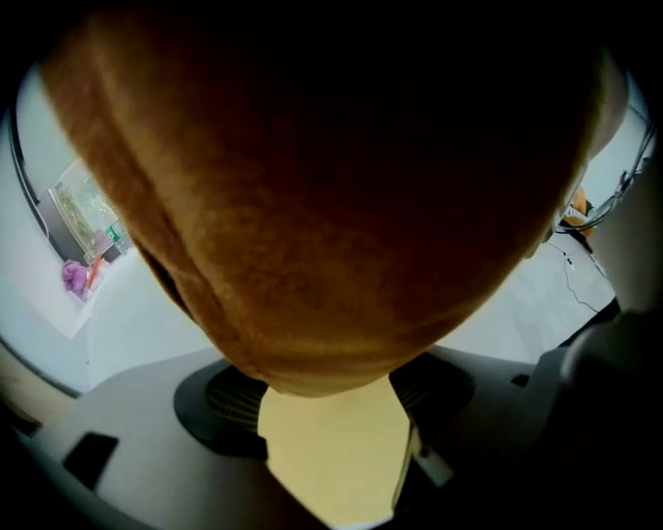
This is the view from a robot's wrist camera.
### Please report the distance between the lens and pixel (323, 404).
approx. 7.9 inches

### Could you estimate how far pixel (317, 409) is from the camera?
approx. 7.6 inches

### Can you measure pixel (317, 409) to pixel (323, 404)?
approx. 0.5 inches

